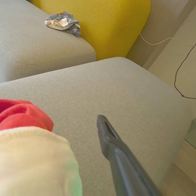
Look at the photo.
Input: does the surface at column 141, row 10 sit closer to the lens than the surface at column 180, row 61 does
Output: yes
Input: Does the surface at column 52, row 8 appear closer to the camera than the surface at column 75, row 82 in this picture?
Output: no
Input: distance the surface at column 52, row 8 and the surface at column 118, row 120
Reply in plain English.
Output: The distance is about 102.9 cm.
